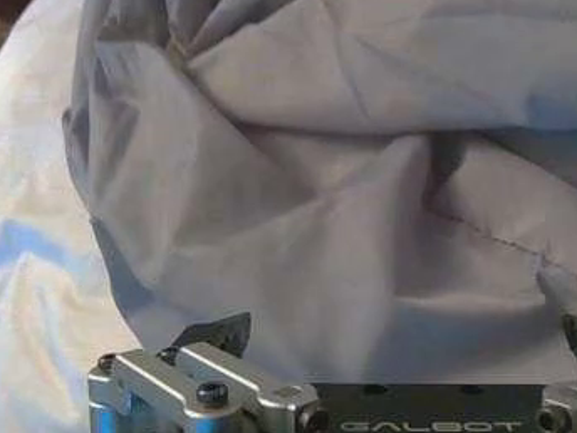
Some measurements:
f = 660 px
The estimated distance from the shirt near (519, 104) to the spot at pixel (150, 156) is 19.5 centimeters.
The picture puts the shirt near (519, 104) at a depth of 23.4 centimeters.
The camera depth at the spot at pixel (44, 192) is 54.6 centimeters.
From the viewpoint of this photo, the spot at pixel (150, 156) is 35.1 centimeters away.
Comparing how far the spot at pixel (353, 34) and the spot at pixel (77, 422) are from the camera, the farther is the spot at pixel (77, 422).
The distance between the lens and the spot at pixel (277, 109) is 32.6 centimeters.
